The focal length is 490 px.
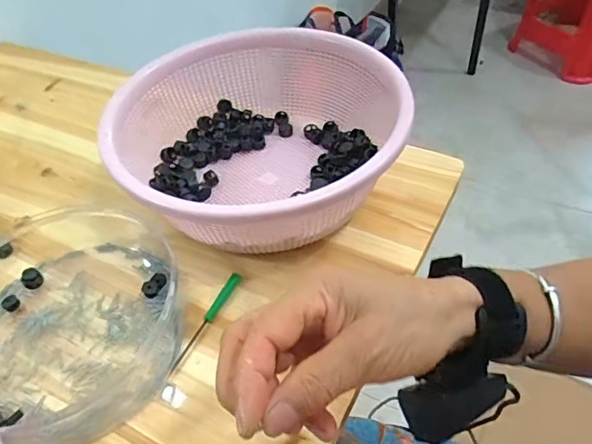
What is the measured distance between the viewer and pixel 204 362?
0.391m

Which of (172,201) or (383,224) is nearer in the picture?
(172,201)

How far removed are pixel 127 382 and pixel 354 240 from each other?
229 millimetres

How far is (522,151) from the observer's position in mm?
1639

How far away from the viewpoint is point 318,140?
55.0cm

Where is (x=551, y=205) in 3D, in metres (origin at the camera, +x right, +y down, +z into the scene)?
(0.810, -0.052, 1.550)

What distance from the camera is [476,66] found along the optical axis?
2.026m

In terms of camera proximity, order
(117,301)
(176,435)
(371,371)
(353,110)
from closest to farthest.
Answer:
(371,371), (176,435), (117,301), (353,110)

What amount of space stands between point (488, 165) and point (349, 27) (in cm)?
78.8

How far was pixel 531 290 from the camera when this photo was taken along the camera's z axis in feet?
0.936

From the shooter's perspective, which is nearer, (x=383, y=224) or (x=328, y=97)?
(x=383, y=224)

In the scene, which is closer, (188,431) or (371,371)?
(371,371)

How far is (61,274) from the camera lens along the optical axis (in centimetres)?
45.7

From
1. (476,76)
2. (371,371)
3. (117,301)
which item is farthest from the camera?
(476,76)

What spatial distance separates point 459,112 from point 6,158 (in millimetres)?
1539

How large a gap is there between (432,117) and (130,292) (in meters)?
1.475

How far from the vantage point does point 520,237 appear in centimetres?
142.9

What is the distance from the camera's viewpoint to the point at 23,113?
64.6cm

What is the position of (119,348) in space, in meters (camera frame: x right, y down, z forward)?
(-0.143, 0.103, 0.396)

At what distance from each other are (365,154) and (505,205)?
119.9cm

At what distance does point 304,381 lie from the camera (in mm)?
224

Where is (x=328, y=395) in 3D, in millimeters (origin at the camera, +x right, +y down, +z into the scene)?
(15, 80, 224)

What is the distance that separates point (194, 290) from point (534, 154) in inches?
59.81
